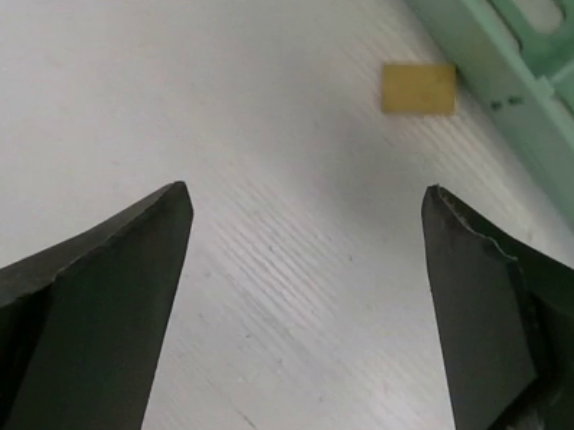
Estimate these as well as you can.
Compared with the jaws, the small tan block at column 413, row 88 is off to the right.
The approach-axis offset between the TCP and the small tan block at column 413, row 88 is 8.9 cm.
